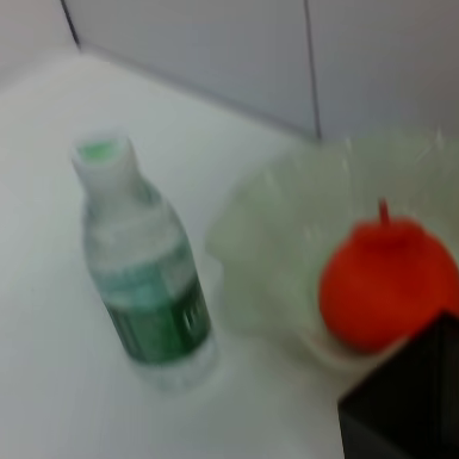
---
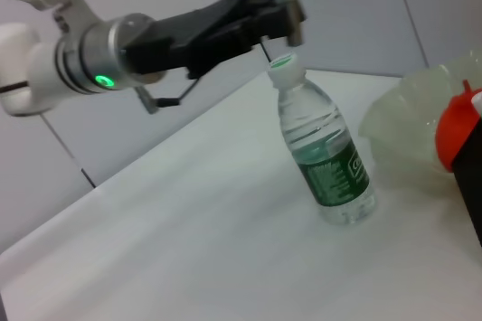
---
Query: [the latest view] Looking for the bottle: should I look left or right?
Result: right
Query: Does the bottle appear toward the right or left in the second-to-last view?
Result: left
